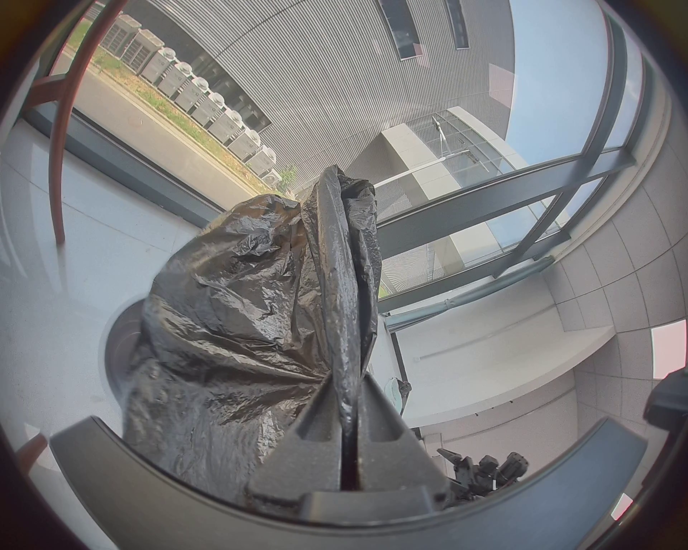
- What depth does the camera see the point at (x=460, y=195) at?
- 77.4 centimeters
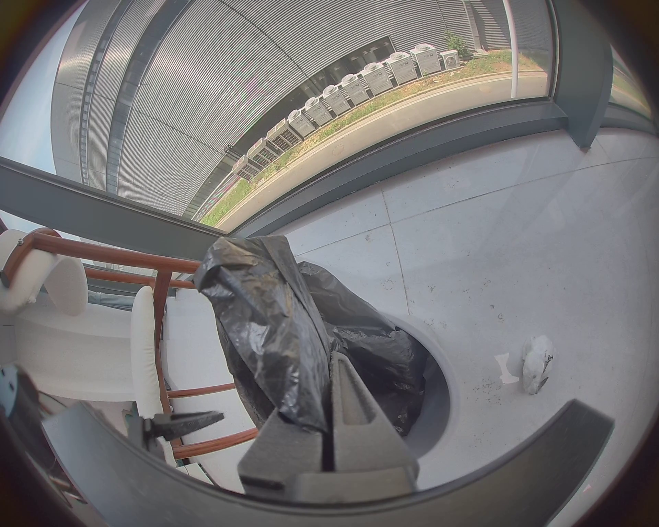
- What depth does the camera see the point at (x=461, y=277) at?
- 33.0 centimeters
